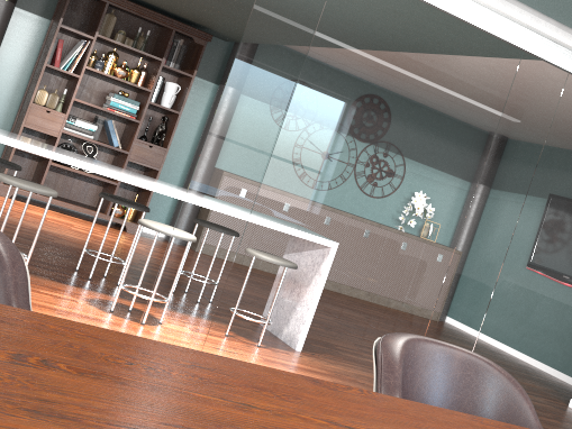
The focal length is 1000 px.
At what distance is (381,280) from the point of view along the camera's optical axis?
4.31 metres

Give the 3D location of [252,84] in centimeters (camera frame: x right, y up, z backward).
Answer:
(-13, 51, -394)

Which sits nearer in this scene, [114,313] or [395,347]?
[395,347]

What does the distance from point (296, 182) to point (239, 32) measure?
195 inches

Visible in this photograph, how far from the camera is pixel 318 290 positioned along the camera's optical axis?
13.8ft

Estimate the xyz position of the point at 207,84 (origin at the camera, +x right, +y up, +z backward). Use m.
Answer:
(-0.77, 1.28, -9.96)

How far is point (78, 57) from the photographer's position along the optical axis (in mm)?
9041

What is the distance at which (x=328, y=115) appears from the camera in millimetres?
4078

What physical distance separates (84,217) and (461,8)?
5.94 m

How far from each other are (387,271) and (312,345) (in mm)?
450

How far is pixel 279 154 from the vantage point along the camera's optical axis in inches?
159

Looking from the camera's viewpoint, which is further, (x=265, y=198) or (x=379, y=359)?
(x=265, y=198)

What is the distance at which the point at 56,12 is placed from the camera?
9.15m

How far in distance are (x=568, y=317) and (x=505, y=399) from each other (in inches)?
110

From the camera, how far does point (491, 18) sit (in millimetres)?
4276

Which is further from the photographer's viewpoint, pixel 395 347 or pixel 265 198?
pixel 265 198

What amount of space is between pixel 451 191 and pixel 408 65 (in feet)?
1.98

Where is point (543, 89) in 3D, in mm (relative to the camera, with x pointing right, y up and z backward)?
(1179, 575, -4467)

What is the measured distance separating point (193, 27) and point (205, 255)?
5623mm

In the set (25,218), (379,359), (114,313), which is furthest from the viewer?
(25,218)

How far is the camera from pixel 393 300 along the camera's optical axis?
4.35 metres

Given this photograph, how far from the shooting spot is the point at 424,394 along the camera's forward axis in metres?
2.09

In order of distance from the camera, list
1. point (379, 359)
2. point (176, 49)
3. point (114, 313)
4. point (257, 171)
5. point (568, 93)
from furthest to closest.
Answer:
point (176, 49) → point (114, 313) → point (568, 93) → point (257, 171) → point (379, 359)
